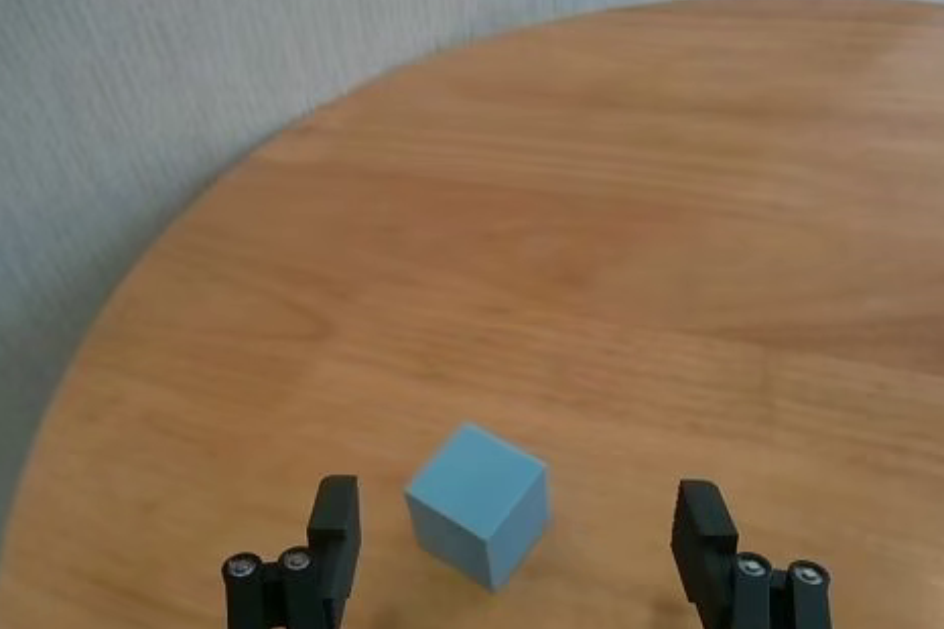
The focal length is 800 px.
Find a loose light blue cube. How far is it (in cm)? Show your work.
Location: (480, 502)
Endpoints: (442, 558), (516, 446)
Size in pixels = √((516 − 442)² + (558 − 446)²) = 134 px
True size ≈ 4.1 cm
Depth = focal length × true size / size in pixels = 800 × 4.1 / 134 = 24.5 cm
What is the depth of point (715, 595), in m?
0.14
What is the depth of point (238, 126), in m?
0.43
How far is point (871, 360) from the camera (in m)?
0.28
